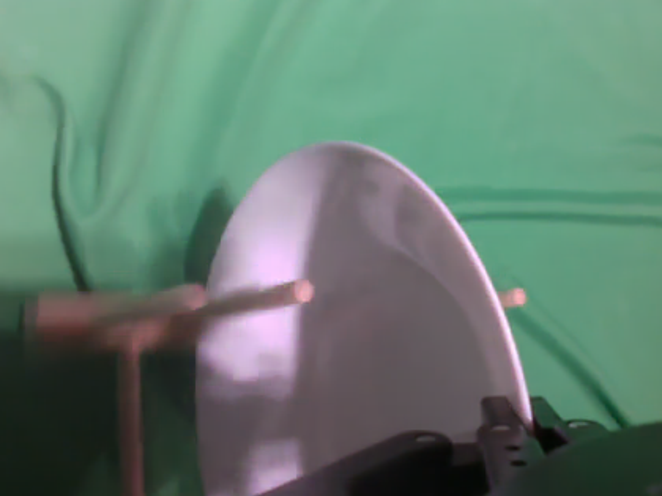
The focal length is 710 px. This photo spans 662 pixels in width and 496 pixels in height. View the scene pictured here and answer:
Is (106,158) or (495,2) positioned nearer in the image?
(106,158)

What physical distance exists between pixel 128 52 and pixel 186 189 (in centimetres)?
7.0

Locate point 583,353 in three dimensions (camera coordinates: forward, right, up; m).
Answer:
(0.517, 0.188, -0.079)

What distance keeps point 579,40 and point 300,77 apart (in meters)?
0.21

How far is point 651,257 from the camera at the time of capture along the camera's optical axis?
0.54 m

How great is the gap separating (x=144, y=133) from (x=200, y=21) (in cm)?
6.3

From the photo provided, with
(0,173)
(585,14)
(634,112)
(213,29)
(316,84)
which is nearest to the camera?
(0,173)

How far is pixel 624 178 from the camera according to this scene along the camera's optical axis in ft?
1.69

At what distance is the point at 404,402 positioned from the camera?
0.21 m

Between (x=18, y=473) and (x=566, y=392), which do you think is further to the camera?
(x=566, y=392)

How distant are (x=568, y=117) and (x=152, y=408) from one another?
1.072 feet

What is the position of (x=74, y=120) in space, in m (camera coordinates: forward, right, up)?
(0.345, -0.118, 0.059)

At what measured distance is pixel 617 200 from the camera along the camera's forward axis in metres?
0.52

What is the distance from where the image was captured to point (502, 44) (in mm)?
450

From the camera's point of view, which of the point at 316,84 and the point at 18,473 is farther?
the point at 316,84

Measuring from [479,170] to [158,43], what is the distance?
0.21 metres

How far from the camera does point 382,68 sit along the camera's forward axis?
0.41m

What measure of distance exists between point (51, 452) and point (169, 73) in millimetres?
192

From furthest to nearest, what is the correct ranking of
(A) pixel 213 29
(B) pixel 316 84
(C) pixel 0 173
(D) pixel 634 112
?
(D) pixel 634 112 > (B) pixel 316 84 > (A) pixel 213 29 > (C) pixel 0 173

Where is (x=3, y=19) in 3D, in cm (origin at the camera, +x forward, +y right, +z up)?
(32.8, -14.2, 10.0)

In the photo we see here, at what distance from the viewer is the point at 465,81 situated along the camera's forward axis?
1.446ft

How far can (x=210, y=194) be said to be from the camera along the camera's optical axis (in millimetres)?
377

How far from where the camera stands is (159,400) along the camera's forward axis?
14.74 inches
